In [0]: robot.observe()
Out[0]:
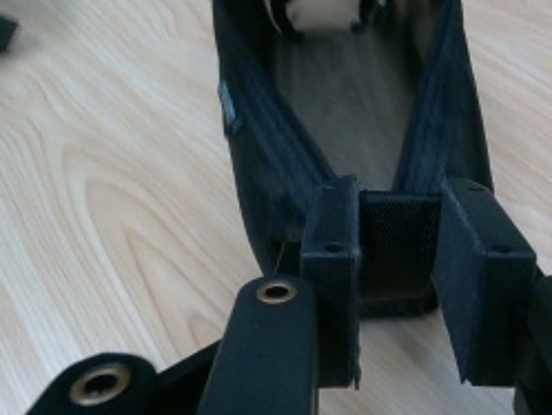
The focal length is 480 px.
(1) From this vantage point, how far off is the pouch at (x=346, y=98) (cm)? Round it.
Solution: ~25 cm
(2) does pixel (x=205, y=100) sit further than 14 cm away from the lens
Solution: yes
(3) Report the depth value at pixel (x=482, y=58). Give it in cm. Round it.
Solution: ~26 cm
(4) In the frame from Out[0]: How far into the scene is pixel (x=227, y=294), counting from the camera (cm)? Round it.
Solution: ~18 cm
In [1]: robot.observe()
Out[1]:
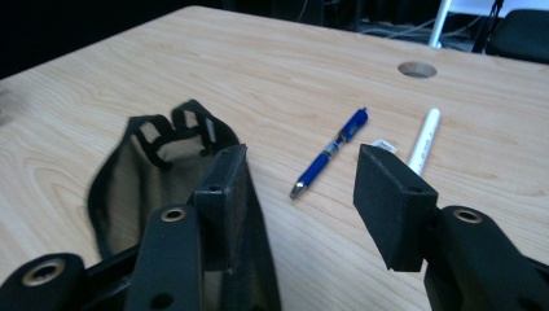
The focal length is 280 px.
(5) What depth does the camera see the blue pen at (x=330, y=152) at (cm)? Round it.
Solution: ~26 cm
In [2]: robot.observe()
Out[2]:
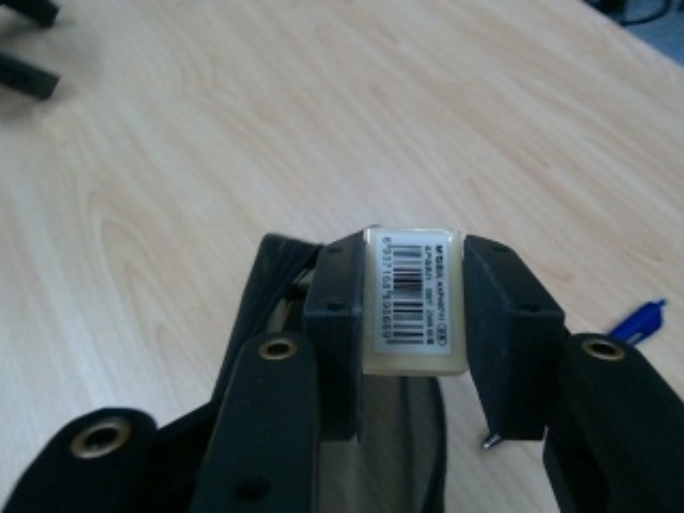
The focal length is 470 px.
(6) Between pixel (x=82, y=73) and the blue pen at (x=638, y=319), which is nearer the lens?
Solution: the blue pen at (x=638, y=319)
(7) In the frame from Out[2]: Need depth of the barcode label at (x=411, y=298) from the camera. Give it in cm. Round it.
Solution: ~10 cm
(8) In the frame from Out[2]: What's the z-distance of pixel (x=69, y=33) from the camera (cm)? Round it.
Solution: ~41 cm
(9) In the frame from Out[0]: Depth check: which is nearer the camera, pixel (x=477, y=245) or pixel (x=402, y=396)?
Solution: pixel (x=477, y=245)
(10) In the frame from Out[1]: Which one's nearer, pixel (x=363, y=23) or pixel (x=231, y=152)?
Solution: pixel (x=231, y=152)
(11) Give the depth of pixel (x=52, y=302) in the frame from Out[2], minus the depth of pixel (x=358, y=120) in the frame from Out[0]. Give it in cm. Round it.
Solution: 5 cm
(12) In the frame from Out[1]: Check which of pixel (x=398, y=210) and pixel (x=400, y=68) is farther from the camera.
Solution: pixel (x=400, y=68)
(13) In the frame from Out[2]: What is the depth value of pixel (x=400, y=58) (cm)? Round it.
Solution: ~40 cm
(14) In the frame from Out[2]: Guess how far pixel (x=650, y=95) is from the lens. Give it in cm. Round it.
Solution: ~38 cm
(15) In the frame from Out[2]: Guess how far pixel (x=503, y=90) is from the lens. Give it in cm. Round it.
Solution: ~38 cm
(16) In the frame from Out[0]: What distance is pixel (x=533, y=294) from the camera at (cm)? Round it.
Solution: ~7 cm
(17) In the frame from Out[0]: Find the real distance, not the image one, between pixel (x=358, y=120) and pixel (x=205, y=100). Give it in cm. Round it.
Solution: ~8 cm
